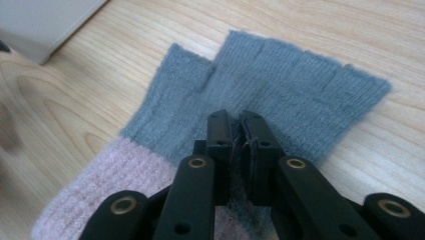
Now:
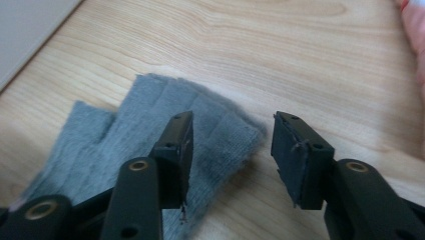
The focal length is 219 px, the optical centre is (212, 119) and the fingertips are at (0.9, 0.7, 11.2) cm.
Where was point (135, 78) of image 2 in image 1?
[228, 34]
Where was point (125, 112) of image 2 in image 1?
[224, 64]
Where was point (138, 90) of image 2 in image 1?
[234, 44]
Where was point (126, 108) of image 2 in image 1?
[224, 60]
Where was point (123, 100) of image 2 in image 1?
[219, 53]
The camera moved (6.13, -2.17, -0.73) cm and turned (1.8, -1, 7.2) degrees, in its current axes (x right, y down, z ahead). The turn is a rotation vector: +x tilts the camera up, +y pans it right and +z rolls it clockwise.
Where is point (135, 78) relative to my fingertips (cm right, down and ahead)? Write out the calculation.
Same point in image 1: (228, 34)
Lens distortion: small
Without the rotation = (228, 34) rotated by (-1.8, 1, -7.2) degrees = (221, 40)
Disparity in x = 221 − 135 = 86 px
Pixels from centre = 221 − 212 = 9 px
Depth = (focal length × move right − pixels from centre × move ahead) / disparity = (219 × 6.13 − 9 × (-0.73)) / 86 = (1342.47 − (-6.57)) / 86 = 1349.04 / 86 = 15.7 cm
Right of the camera = (x − centre x) × depth / focal length = (135 − 212) × 15.7 / 219 = -5.5 cm
Down from the camera = (y − centre y) × depth / focal length = (78 − 119) × 15.7 / 219 = -2.9 cm
From the fingertips = (right, down, depth) − fingertips = (-5.5, -2.9, 15.7) − (0.9, 0.7, 11.2) = (-6.4, -3.6, 4.5) cm
Between the fingers? no
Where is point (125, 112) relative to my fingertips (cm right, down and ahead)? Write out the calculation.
Same point in image 1: (224, 64)
Lens distortion: small
Without the rotation = (224, 64) rotated by (-1.8, 1, -7.2) degrees = (221, 70)
Disparity in x = 221 − 125 = 96 px
Pixels from centre = 221 − 212 = 9 px
Depth = (focal length × move right − pixels from centre × move ahead) / disparity = (219 × 6.13 − 9 × (-0.73)) / 96 = (1342.47 − (-6.57)) / 96 = 1349.04 / 96 = 14.1 cm
Right of the camera = (x − centre x) × depth / focal length = (125 − 212) × 14.1 / 219 = -5.6 cm
Down from the camera = (y − centre y) × depth / focal length = (112 − 119) × 14.1 / 219 = -0.5 cm
From the fingertips = (right, down, depth) − fingertips = (-5.6, -0.5, 14.1) − (0.9, 0.7, 11.2) = (-6.5, -1.2, 2.9) cm
Between the fingers? no
